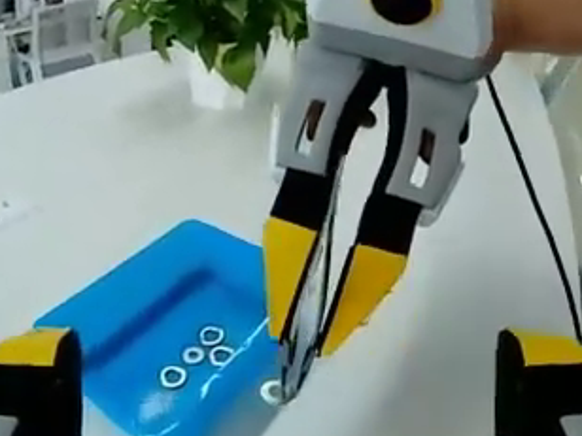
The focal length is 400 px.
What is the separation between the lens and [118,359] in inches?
10.30

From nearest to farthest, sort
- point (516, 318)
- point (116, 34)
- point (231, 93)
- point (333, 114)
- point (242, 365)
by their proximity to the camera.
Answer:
point (333, 114), point (242, 365), point (516, 318), point (116, 34), point (231, 93)

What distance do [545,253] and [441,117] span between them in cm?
32.7

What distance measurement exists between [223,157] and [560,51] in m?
0.438

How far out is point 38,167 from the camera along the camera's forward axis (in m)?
0.490

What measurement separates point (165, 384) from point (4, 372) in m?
0.196

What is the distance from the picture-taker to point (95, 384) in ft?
0.787

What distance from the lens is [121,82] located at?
0.865 meters

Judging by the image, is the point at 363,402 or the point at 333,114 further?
the point at 363,402

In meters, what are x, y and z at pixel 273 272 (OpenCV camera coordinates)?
(-0.007, 0.021, 0.153)

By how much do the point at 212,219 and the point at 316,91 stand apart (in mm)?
277

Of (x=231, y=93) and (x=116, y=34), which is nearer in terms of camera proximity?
(x=116, y=34)

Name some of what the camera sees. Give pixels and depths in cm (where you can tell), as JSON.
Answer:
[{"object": "blue tray", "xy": [97, 325], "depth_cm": 26.1}, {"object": "washer", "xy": [273, 389]}, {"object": "tweezers", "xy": [308, 314], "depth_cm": 15.7}]

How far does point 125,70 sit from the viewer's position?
95.7 cm

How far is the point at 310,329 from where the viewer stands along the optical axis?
0.158 meters

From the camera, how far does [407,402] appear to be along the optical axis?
0.816 feet

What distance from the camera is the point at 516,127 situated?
722 millimetres

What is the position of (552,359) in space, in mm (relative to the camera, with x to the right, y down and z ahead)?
(67, 39, 83)
